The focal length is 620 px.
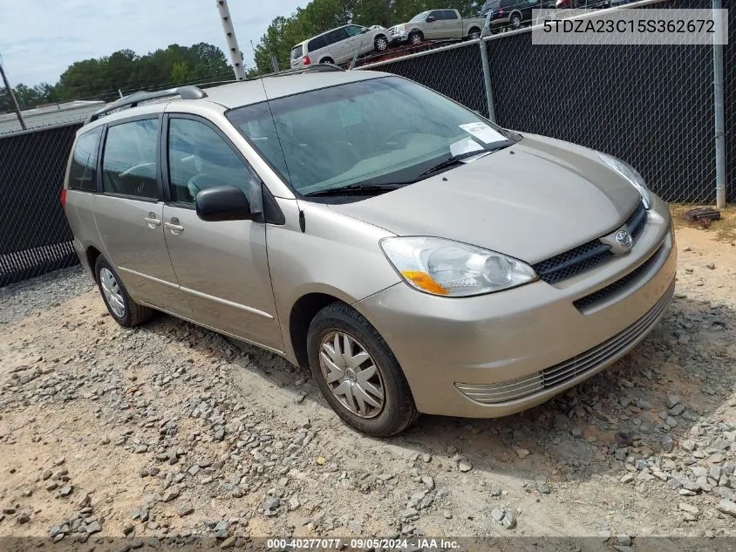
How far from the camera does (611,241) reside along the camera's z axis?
295cm

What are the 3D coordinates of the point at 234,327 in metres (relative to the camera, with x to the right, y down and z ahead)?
(-0.86, 0.33, 4.00)

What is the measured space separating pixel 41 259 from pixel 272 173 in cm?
679

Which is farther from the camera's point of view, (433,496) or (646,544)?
(433,496)

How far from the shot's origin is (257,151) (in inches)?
139

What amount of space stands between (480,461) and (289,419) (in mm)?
1212

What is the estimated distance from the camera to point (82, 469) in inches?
144

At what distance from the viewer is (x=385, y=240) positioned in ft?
9.54

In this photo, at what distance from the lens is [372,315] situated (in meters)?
2.88

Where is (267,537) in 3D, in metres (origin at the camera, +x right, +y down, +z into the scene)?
(-0.46, 1.19, 2.83)

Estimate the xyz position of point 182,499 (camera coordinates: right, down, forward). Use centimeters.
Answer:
(-96, 115, 321)

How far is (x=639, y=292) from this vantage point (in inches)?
118

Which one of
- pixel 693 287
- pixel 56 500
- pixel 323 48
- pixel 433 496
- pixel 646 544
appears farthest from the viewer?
pixel 323 48

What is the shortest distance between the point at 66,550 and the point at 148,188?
2.37 meters

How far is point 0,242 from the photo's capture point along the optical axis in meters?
8.57

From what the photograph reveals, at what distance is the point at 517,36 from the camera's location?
277 inches

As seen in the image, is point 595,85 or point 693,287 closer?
point 693,287

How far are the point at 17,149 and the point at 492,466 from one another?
26.7 ft

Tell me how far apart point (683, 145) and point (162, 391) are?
5322 mm

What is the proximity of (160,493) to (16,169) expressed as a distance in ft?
22.7

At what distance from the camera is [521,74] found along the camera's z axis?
23.5 feet

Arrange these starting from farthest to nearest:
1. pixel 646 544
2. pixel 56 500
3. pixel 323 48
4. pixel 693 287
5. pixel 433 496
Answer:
pixel 323 48 > pixel 693 287 > pixel 56 500 > pixel 433 496 > pixel 646 544

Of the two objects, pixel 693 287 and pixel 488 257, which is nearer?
pixel 488 257
